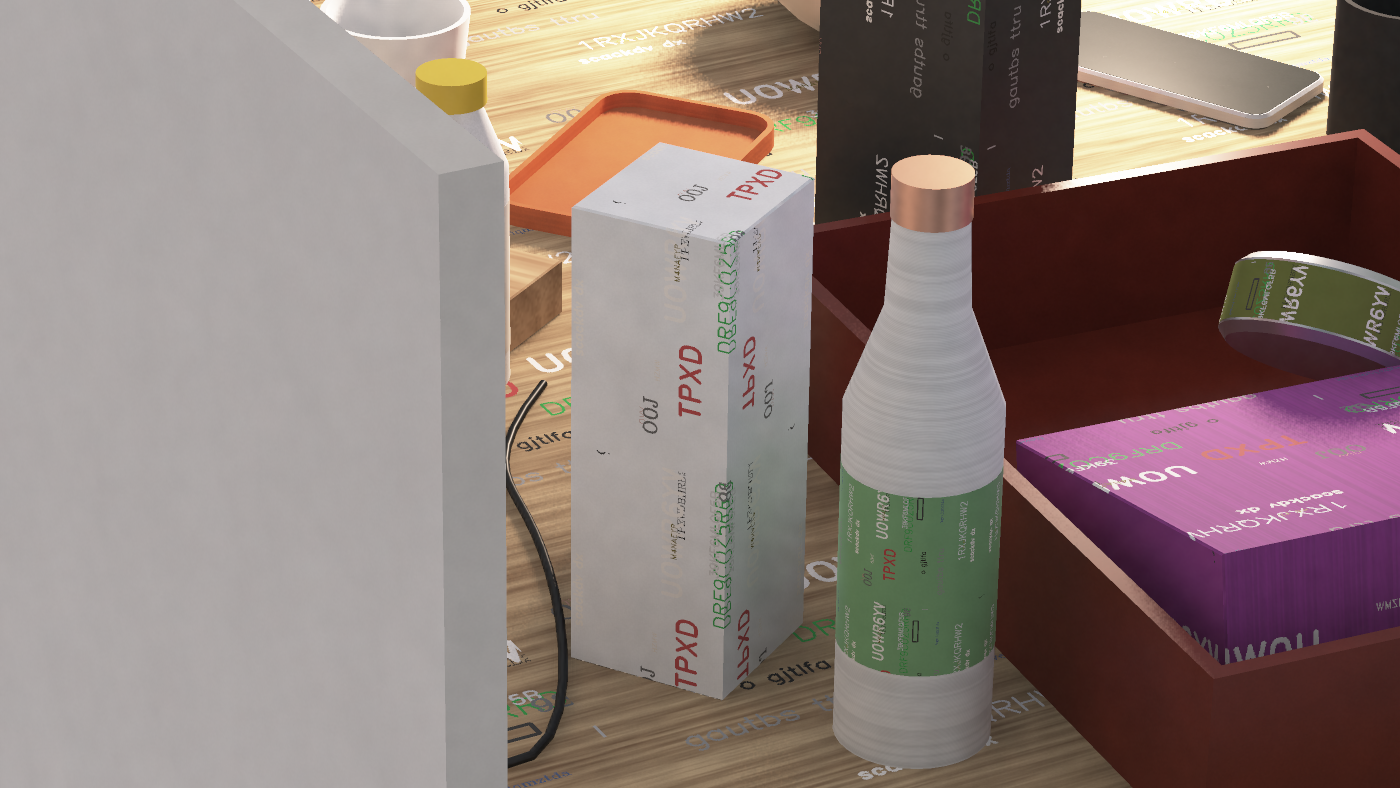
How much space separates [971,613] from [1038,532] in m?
0.064

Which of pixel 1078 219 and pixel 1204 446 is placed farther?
pixel 1078 219

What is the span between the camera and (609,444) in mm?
1786

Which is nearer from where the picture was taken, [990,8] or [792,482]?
[792,482]

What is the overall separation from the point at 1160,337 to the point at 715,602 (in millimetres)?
371

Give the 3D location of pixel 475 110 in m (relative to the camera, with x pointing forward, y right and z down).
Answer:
(1.985, -0.094, -0.119)

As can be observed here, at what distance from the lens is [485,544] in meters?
1.355

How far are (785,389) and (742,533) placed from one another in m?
0.057

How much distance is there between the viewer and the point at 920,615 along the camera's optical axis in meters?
1.738

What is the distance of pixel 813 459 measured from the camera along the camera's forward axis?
1.988 metres

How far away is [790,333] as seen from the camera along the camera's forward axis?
70.42 inches

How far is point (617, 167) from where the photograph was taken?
224.3 cm

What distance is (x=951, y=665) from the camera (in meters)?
1.751

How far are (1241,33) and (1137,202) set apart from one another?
0.359 m

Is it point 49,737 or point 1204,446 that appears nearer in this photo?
point 49,737

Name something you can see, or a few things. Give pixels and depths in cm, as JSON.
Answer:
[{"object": "box", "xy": [689, 416], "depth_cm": 176.3}, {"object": "can", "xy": [1312, 315], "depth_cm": 191.7}]

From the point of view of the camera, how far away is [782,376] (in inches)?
70.51

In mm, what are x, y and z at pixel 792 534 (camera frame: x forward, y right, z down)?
(1834, 36, 54)
